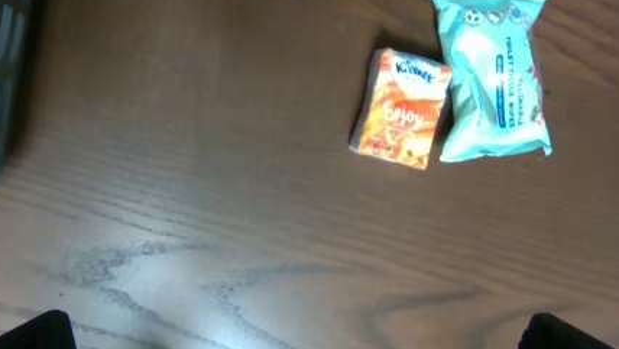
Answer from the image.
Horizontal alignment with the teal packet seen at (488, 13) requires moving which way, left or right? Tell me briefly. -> From what I can see, right.
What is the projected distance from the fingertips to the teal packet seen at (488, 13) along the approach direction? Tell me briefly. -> 0.255 metres or so.
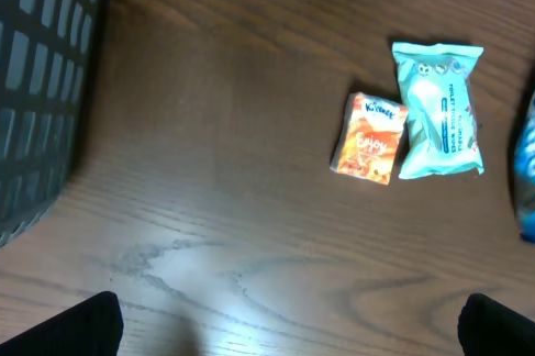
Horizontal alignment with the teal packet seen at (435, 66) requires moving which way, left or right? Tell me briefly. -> From what I can see, right.
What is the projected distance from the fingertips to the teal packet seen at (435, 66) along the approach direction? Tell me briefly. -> 0.255 metres or so.
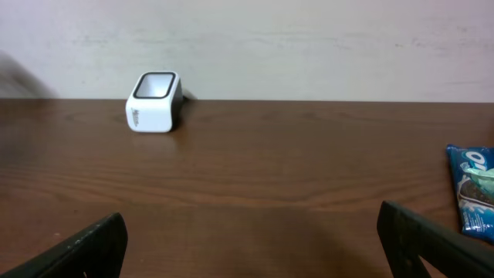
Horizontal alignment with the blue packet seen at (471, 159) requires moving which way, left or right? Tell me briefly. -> From what I can see, right.
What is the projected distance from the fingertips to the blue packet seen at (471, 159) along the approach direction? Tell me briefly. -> 0.238 metres or so.
